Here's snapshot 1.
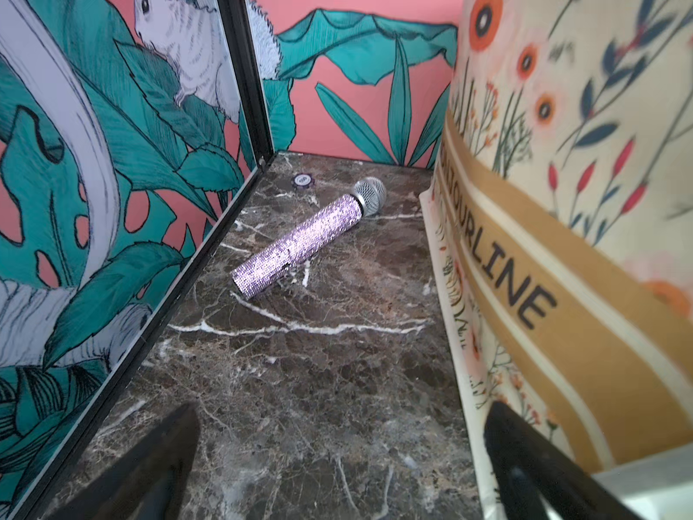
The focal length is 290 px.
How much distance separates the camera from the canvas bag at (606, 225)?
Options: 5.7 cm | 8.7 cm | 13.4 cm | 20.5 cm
13.4 cm
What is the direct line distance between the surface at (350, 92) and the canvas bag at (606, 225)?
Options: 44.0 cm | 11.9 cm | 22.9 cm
44.0 cm
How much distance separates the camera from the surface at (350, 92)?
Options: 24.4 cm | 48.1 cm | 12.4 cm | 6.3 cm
48.1 cm
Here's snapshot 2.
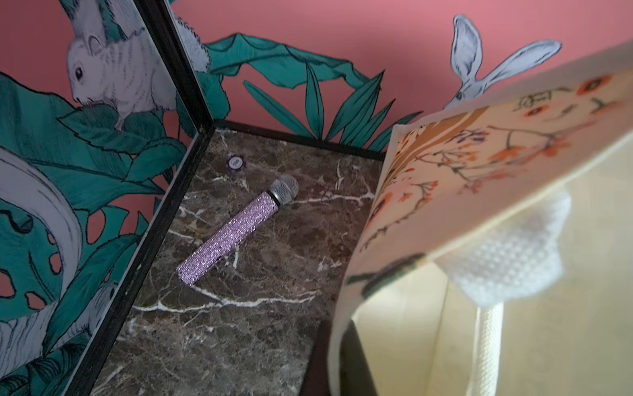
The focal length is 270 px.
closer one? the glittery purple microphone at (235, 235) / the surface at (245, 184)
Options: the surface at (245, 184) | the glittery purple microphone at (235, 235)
the glittery purple microphone at (235, 235)
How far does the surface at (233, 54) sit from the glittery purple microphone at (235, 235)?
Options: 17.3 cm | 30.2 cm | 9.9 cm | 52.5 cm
30.2 cm
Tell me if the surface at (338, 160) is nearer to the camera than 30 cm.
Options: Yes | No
No
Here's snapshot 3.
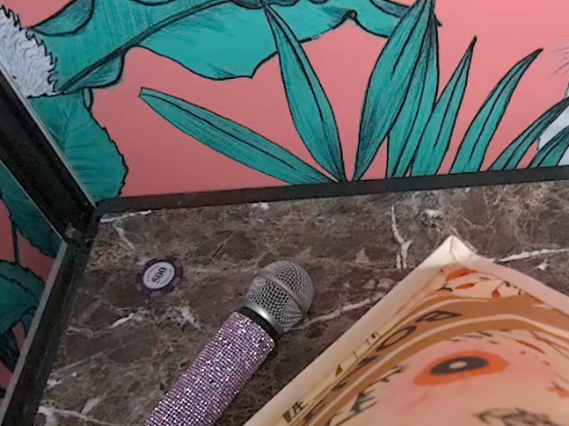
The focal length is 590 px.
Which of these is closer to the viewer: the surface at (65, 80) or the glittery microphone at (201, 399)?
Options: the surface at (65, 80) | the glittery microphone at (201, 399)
the glittery microphone at (201, 399)
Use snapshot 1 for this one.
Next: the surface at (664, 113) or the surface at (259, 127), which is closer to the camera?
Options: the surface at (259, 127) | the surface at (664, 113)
the surface at (664, 113)
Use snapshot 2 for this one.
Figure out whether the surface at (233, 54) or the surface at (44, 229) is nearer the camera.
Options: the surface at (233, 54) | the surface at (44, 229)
the surface at (44, 229)
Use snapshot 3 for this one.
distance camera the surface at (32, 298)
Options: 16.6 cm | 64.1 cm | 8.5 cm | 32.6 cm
64.1 cm
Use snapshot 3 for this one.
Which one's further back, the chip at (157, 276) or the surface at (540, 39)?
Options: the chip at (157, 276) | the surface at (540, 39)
the chip at (157, 276)
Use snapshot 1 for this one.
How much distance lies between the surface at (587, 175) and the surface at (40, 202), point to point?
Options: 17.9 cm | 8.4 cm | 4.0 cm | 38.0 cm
38.0 cm
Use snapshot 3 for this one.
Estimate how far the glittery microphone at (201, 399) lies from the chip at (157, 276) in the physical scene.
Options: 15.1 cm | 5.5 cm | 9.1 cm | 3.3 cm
15.1 cm
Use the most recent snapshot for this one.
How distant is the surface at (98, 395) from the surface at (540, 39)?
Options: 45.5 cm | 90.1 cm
45.5 cm
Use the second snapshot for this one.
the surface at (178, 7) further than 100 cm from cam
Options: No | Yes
No
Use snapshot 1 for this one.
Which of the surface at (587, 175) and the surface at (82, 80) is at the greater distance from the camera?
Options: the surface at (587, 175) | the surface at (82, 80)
the surface at (82, 80)
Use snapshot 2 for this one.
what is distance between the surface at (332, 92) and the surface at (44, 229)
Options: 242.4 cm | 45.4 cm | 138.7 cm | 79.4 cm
45.4 cm
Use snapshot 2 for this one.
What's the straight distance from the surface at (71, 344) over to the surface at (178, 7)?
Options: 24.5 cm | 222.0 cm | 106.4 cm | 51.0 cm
51.0 cm
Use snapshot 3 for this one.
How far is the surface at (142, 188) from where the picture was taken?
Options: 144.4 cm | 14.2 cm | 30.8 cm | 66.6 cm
66.6 cm
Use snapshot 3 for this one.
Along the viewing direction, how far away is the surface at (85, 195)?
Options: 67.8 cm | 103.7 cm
67.8 cm
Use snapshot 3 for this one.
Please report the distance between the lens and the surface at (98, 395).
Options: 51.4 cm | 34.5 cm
51.4 cm
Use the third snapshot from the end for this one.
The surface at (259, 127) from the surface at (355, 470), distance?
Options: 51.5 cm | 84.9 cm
51.5 cm
